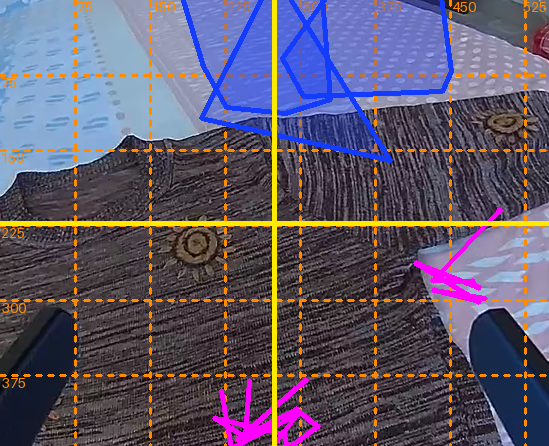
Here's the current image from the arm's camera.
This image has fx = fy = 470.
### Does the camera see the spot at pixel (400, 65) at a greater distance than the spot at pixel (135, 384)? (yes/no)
Yes

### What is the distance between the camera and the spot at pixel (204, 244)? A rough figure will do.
The spot at pixel (204, 244) appears at a camera distance of 0.32 m.

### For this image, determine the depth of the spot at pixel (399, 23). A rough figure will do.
From the viewpoint of this photo, the spot at pixel (399, 23) is 0.56 m away.

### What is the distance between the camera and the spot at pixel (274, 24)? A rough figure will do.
The distance between the lens and the spot at pixel (274, 24) is 0.60 m.

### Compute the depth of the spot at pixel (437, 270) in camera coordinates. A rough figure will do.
The spot at pixel (437, 270) sits 0.27 m from the camera.

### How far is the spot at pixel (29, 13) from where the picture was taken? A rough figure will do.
From the viewpoint of this photo, the spot at pixel (29, 13) is 0.99 m away.

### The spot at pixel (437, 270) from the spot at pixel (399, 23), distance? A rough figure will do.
The distance separating the spot at pixel (437, 270) and the spot at pixel (399, 23) is roughly 0.41 m.

